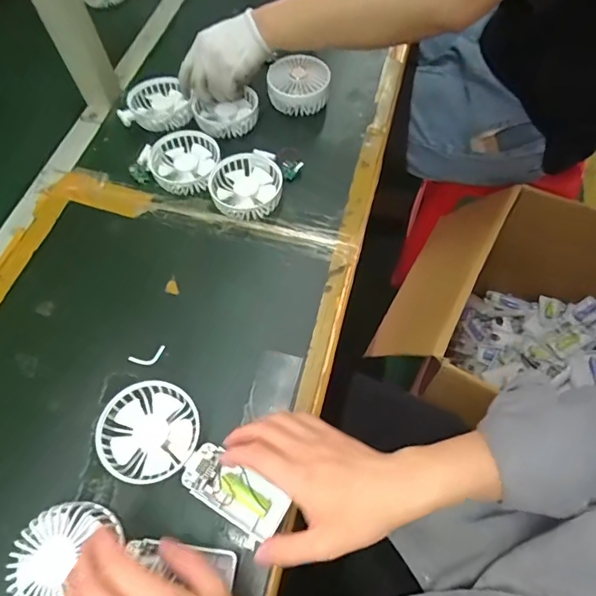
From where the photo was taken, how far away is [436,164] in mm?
874

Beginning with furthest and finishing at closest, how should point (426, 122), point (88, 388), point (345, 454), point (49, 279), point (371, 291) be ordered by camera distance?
point (371, 291) > point (426, 122) > point (49, 279) > point (88, 388) > point (345, 454)

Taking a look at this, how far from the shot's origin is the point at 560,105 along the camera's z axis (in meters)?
1.212

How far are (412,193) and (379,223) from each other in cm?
12.8

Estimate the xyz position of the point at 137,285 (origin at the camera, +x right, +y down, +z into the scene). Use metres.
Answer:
(-0.186, -0.014, 0.519)

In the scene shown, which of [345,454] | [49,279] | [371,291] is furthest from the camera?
[371,291]

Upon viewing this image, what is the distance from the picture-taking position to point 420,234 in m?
1.287

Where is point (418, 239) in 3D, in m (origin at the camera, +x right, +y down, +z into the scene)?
(0.349, -0.170, 1.299)

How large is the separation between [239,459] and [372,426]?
27.8cm

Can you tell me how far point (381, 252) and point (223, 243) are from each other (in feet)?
2.865

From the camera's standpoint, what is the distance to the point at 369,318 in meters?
1.349

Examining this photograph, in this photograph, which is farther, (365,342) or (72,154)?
(365,342)

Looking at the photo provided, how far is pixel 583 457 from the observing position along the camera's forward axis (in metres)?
0.345

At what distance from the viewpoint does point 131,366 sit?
47.1 centimetres

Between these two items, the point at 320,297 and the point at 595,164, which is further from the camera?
the point at 595,164

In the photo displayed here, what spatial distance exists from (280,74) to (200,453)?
516 millimetres

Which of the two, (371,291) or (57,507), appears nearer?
(57,507)

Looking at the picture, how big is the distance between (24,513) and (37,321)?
195 mm

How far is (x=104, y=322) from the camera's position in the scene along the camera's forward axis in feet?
1.634

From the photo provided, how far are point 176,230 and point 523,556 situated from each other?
19.18 inches

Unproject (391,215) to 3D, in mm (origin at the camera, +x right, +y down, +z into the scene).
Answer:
(263, -234, 1267)

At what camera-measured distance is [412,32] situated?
0.539 metres

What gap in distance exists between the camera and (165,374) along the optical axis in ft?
1.536
